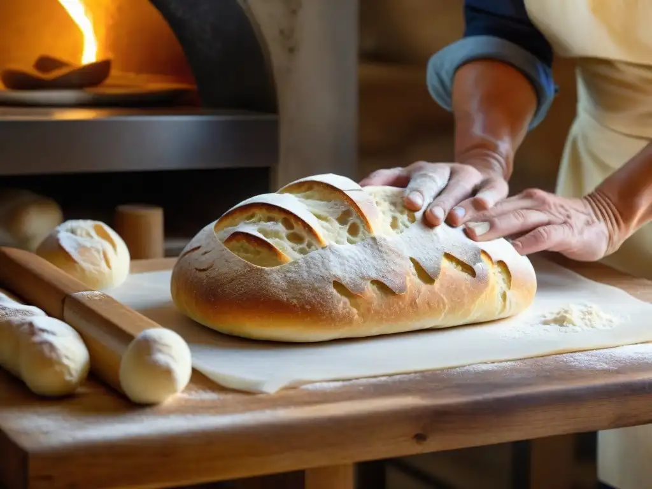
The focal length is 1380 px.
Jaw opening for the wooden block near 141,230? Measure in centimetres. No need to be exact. 6 cm
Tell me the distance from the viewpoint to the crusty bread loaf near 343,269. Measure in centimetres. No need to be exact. 142 cm
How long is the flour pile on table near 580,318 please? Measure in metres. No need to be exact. 0.09 m
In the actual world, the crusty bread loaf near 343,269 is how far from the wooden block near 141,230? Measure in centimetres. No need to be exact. 47 cm
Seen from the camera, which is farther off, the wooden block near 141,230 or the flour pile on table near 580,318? the wooden block
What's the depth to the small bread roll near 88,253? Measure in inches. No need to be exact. 61 in
